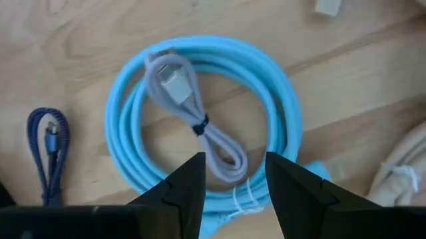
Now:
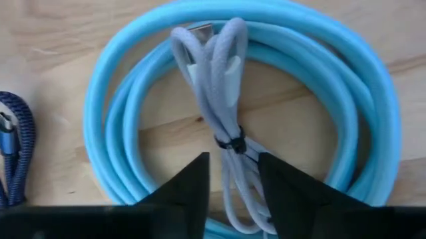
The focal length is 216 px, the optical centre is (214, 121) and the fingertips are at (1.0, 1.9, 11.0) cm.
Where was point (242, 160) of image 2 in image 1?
[206, 136]
